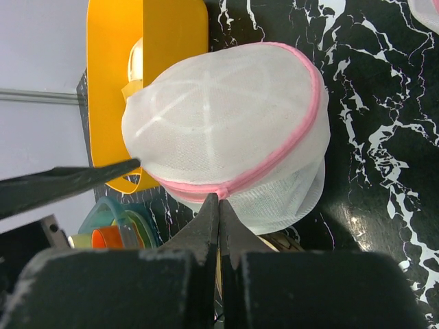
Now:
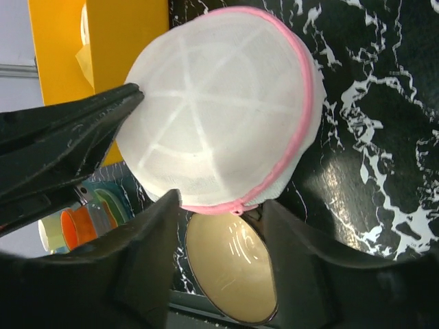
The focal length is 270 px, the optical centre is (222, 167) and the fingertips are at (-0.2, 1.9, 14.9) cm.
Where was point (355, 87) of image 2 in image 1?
[382, 130]
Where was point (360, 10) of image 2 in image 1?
[386, 63]
